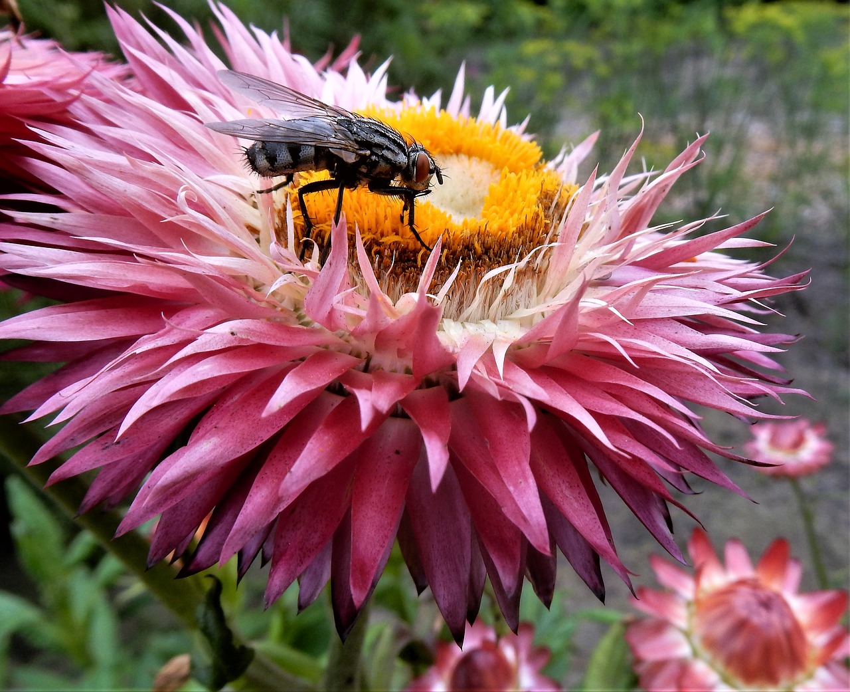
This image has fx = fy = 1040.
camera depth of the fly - 5.3 centimetres
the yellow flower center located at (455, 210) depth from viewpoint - 5.9 centimetres
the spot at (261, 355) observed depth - 4.6 centimetres
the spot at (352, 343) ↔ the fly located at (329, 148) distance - 1.1 centimetres
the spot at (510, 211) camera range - 5.5 centimetres
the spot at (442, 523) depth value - 4.4 centimetres
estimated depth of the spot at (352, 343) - 4.7 centimetres
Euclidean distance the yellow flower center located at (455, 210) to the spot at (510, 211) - 0.4 centimetres
